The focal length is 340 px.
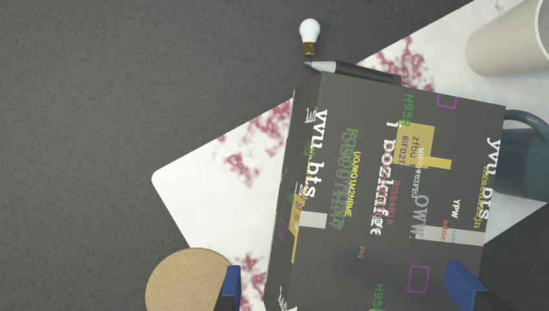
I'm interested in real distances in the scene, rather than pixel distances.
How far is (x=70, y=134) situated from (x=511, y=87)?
45.5 centimetres

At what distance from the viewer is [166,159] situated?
321mm

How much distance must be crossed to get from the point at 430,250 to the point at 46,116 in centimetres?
34.3

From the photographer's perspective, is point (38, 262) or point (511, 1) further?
point (511, 1)

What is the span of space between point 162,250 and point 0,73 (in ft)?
0.687

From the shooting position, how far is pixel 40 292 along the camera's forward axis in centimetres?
30.9

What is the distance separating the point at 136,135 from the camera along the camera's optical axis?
1.036 ft

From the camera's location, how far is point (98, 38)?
307mm

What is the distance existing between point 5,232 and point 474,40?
0.484 meters

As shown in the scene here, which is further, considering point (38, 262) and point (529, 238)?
point (529, 238)

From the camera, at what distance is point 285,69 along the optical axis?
1.101ft

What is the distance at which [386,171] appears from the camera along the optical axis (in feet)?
0.837

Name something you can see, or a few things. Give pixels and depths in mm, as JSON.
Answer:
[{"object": "cup", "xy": [512, 42], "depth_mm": 299}, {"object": "box", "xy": [379, 196], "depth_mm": 255}, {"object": "bulb", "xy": [309, 36], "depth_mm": 321}, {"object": "mug", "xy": [524, 159], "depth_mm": 321}, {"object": "coaster", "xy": [186, 281], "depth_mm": 325}, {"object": "marker", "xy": [355, 71], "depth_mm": 328}]

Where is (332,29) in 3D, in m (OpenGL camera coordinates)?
(0.058, 0.126, -0.342)

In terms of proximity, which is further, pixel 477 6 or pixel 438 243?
pixel 477 6

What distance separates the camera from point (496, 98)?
14.74 inches

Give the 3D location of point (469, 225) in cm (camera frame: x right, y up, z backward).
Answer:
(15.4, -5.5, -26.9)

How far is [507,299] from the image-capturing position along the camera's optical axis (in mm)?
390
